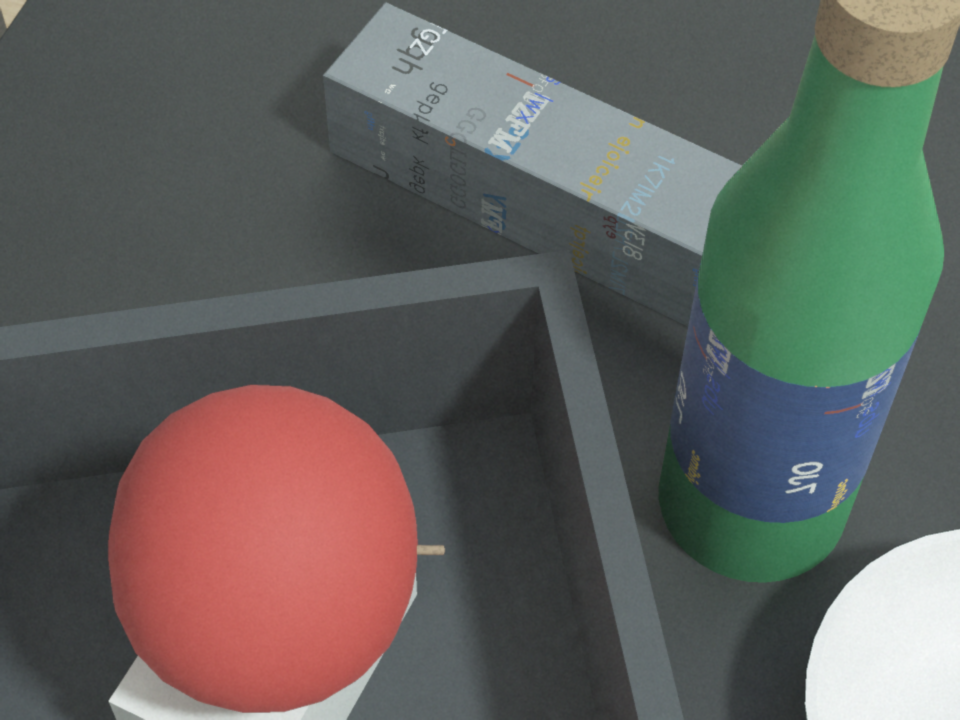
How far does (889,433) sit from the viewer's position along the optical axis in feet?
1.968

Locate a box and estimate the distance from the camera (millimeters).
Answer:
(526, 157), 606 millimeters

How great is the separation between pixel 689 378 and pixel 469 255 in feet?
0.471

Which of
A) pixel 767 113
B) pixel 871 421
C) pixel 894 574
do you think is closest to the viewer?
pixel 871 421

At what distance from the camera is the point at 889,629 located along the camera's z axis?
1.800ft

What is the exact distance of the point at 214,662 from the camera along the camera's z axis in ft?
1.450

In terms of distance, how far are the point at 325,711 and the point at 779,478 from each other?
0.466 feet

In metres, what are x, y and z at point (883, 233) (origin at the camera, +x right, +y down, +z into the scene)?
(0.095, -0.030, 0.437)

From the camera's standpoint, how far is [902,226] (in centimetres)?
43.9

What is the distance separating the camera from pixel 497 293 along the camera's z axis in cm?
53.8

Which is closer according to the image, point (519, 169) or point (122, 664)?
point (122, 664)

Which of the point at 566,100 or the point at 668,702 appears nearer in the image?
the point at 668,702

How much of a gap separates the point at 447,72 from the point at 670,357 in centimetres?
12.2

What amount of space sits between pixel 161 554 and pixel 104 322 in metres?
0.112

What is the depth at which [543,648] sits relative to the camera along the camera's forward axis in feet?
1.821

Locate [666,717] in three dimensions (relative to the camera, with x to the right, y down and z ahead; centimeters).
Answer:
(4.7, 9.0, 46.8)

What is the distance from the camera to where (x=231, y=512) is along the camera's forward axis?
0.435 m

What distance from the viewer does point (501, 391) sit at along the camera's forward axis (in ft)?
1.919
